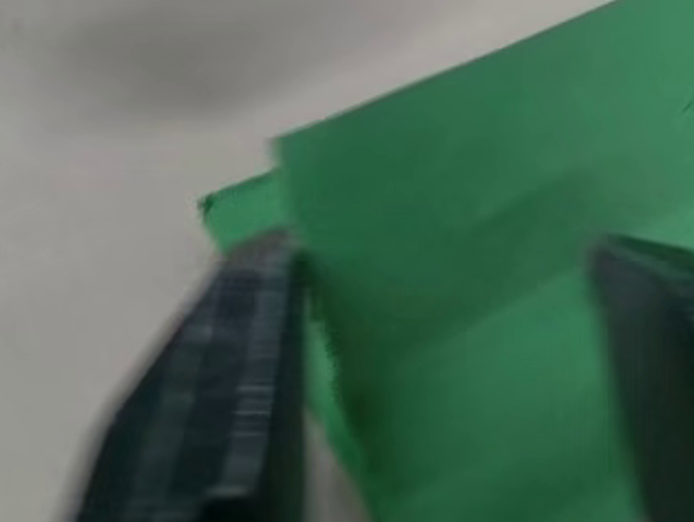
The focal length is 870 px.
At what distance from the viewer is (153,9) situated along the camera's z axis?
0.498ft

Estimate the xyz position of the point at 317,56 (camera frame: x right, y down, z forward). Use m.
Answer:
(-0.005, -0.036, 0.149)

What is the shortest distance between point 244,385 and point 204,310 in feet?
0.035

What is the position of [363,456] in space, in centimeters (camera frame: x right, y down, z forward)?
(0.2, 2.3, 10.6)

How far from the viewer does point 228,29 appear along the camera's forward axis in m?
0.151

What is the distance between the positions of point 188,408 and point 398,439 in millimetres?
40

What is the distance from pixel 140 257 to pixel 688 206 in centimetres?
8.0

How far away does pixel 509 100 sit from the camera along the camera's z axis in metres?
0.121

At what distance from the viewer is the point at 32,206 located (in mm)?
133

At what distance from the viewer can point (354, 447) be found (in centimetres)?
10.6

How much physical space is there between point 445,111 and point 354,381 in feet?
0.130

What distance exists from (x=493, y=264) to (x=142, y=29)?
0.079 m

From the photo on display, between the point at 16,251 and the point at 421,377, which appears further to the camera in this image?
the point at 16,251

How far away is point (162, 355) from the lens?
0.243 ft

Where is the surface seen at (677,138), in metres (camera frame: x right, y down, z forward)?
(0.050, -0.018, 0.127)

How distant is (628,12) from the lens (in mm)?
136

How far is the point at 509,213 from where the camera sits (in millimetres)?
113

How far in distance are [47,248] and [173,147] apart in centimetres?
2.4

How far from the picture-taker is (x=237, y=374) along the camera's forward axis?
0.235ft
